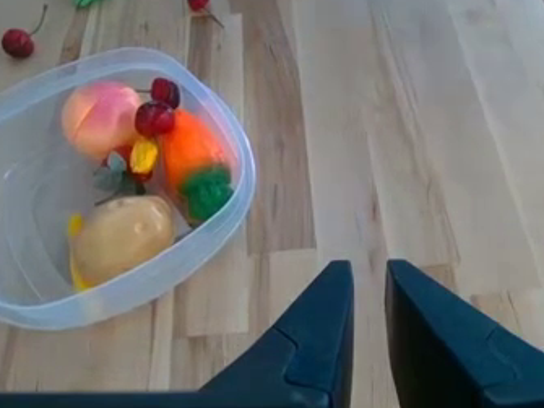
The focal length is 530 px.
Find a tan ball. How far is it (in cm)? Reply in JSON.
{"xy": [125, 236], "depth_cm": 28.5}
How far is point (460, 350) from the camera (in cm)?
6.7
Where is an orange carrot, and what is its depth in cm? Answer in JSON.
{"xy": [190, 150], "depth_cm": 32.7}
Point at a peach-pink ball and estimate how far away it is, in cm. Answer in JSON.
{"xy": [99, 117], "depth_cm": 33.1}
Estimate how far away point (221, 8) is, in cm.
46.2
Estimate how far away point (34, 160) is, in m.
0.36
